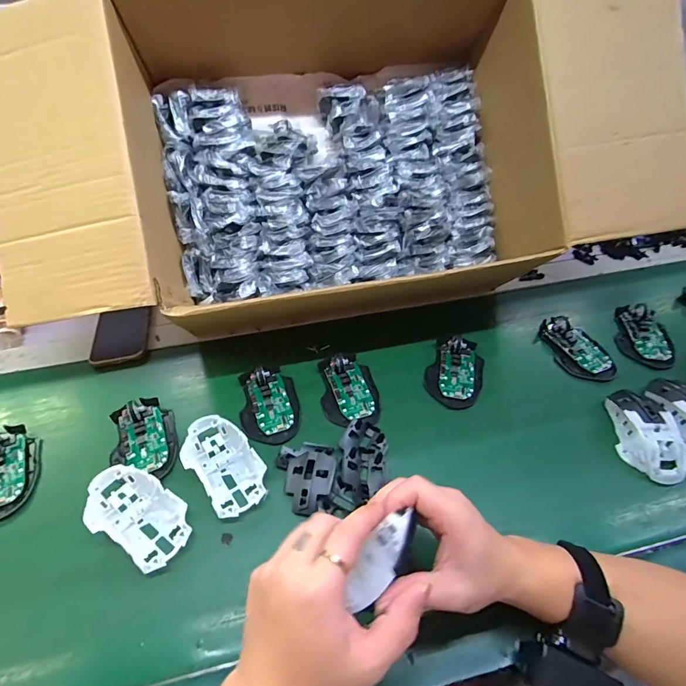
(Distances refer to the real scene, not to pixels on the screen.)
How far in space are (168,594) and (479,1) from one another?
2.717 ft

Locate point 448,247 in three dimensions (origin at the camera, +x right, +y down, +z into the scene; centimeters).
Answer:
(16.7, -15.2, 64.5)

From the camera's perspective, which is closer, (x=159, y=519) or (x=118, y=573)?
(x=118, y=573)

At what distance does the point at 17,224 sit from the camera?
451 millimetres

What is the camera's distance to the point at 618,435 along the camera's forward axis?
19.19 inches

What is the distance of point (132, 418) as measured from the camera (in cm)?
50.0

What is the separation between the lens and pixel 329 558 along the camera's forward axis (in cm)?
26.4

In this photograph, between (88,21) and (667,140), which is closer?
(88,21)

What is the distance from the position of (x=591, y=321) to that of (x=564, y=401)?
0.152 m

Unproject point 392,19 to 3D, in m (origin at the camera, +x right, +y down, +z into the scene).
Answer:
(0.084, -0.547, 0.689)

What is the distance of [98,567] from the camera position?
0.391 metres

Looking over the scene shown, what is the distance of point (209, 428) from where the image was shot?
0.473 m

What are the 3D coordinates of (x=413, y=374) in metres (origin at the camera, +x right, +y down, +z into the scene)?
(0.098, 0.045, 0.569)

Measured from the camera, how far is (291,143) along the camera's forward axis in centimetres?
59.8

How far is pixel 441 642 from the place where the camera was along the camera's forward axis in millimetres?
356

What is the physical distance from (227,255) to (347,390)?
0.262 meters

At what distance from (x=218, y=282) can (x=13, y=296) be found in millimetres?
235

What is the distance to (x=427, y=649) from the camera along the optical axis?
13.95 inches

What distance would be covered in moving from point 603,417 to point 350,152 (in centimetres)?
50.7

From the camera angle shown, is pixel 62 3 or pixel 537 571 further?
pixel 62 3

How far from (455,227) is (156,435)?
20.51 inches

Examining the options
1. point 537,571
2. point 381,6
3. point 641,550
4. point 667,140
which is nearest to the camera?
point 537,571

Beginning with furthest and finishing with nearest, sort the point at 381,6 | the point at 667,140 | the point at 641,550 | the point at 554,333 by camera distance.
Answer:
the point at 381,6
the point at 554,333
the point at 667,140
the point at 641,550
